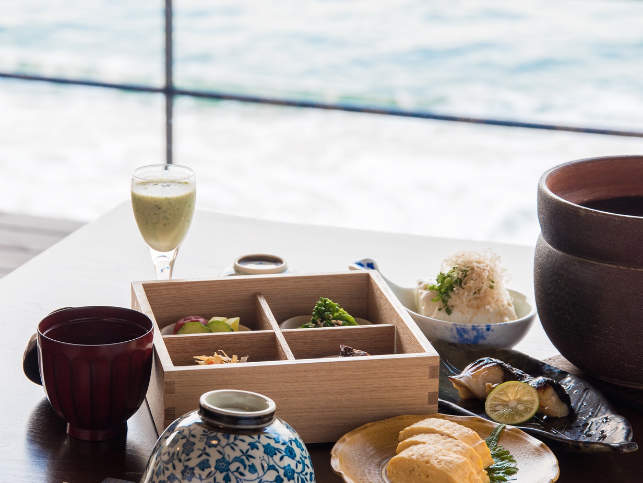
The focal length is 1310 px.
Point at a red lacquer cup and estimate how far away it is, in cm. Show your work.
Pixel: (92, 367)
Endpoints: (84, 306), (101, 440)
Size in the image = sqrt((101 - 84)^2 + (440 - 306)^2) = 135 px
Real size: about 9.6 cm
Distance = focal length * real size / size in the image = 1310 * 9.6 / 135 = 93.2 cm
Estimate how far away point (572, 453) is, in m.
0.95
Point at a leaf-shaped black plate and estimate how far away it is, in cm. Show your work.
Pixel: (552, 430)
Endpoints: (437, 353), (635, 443)
Size in the image = sqrt((635 - 437)^2 + (443 - 353)^2) = 217 px
Real size: about 16.4 cm
Distance = focal length * real size / size in the image = 1310 * 16.4 / 217 = 99.0 cm
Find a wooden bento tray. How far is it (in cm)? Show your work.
Pixel: (291, 350)
Endpoints: (132, 306), (437, 369)
Size in the image = sqrt((437 - 132)^2 + (369 - 306)^2) = 311 px
Real size: about 23.2 cm
Distance = focal length * real size / size in the image = 1310 * 23.2 / 311 = 97.7 cm
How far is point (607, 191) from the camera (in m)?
1.10
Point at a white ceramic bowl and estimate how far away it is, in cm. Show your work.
Pixel: (462, 329)
Endpoints: (347, 266), (527, 333)
Size in the image = sqrt((527 - 347)^2 + (333 - 266)^2) = 192 px
Real size: about 16.1 cm
Distance = focal length * real size / size in the image = 1310 * 16.1 / 192 = 109.8 cm
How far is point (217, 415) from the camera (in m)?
0.82
